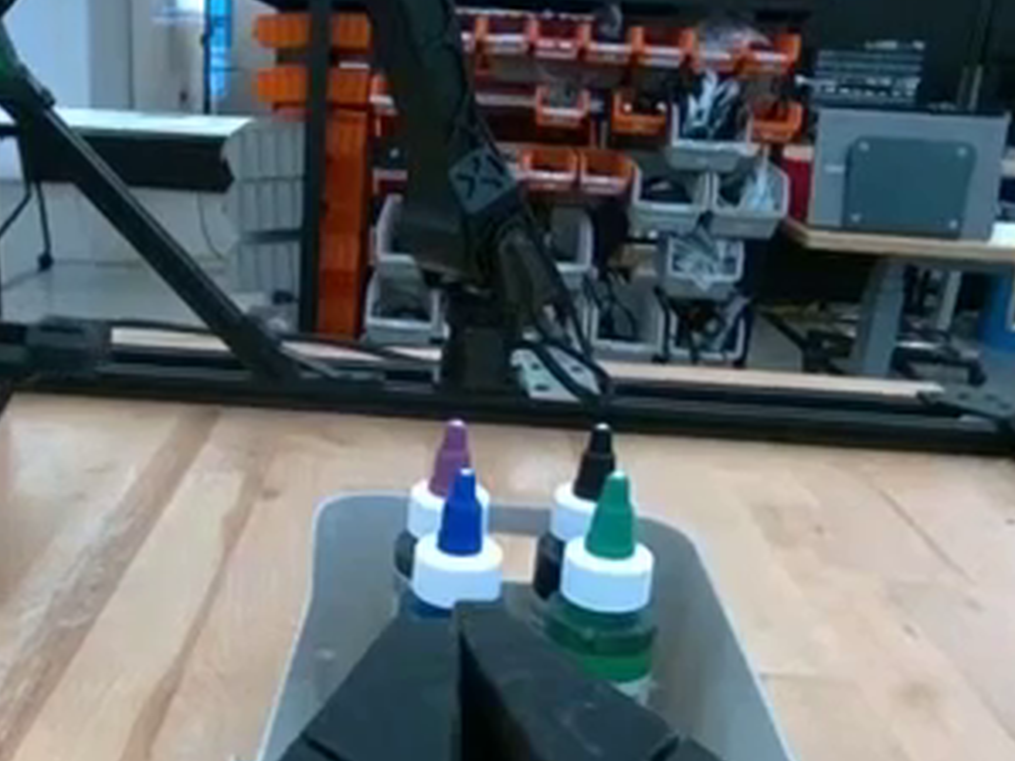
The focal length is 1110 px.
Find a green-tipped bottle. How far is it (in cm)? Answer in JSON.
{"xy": [599, 620], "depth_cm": 33.6}
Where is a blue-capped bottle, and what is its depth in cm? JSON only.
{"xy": [456, 572], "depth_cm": 33.0}
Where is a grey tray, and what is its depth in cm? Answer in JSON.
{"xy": [704, 698], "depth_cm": 33.7}
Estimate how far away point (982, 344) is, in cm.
352.7
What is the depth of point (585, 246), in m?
2.269
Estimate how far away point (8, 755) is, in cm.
39.1
